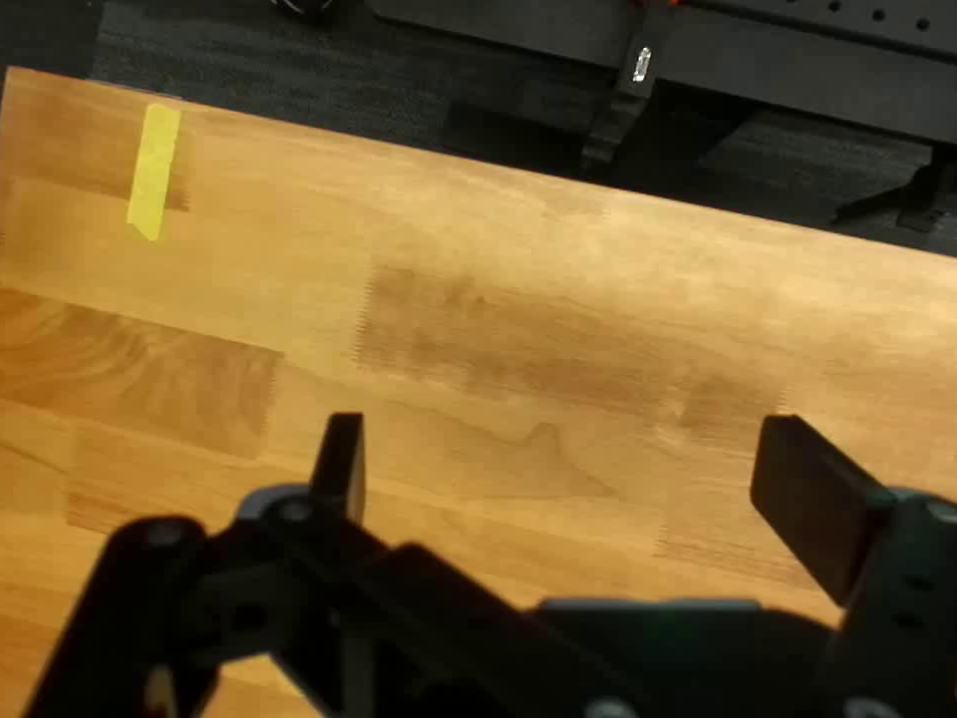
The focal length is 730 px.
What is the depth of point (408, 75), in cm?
120.0
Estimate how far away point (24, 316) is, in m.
0.505
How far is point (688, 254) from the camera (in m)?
0.451
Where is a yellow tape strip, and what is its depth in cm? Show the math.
Position in the image: (153, 173)
Edges: (141, 233), (164, 105)
Size in pixels = sqrt((164 - 141)^2 + (233 - 105)^2) = 130 px
Physical size: about 8.6 cm
Distance = focal length * physical size / size in pixels = 730 * 8.6 / 130 = 48.3 cm
